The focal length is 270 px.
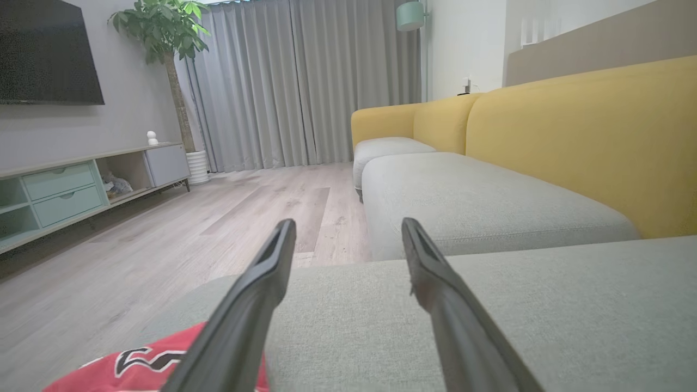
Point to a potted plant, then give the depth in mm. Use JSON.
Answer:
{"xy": [163, 32], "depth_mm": 2470}

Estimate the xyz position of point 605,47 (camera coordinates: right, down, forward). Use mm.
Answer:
(991, -617, 964)

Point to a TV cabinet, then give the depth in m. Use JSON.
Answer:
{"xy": [65, 190], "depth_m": 1.501}

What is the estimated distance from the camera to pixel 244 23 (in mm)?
3223

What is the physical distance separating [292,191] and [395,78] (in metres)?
2.169

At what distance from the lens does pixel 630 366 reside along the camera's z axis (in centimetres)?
19.8

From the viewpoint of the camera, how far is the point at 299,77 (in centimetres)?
342.7

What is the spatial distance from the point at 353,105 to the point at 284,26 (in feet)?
4.178

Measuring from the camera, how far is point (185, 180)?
9.092 feet

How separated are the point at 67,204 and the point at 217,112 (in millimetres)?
2381

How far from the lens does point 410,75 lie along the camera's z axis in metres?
3.458

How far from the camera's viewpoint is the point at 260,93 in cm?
347.7

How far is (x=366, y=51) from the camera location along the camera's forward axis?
10.978ft

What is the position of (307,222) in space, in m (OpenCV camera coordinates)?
(-0.250, 0.093, 1.636)

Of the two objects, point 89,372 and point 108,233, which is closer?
point 89,372

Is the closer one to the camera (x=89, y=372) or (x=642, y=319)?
(x=89, y=372)

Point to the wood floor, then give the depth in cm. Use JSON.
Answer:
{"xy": [163, 234], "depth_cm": 164.5}

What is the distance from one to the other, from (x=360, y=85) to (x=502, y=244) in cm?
337.8

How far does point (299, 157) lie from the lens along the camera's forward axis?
3740 mm

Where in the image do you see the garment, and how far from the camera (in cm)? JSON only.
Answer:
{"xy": [136, 362], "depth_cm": 16.7}

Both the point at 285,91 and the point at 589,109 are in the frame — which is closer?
the point at 589,109
